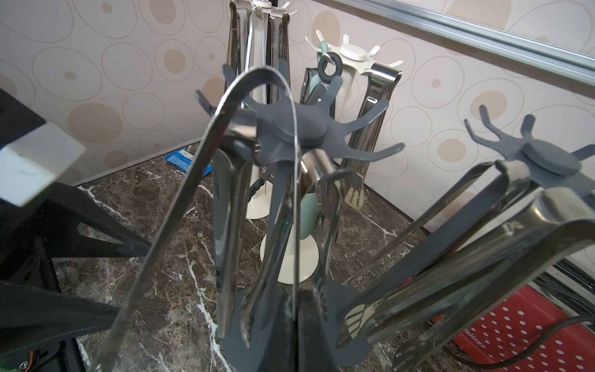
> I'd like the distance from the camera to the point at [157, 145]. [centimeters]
67.7 cm
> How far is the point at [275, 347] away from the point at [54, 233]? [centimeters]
21.6 cm
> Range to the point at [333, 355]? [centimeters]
37.6 cm
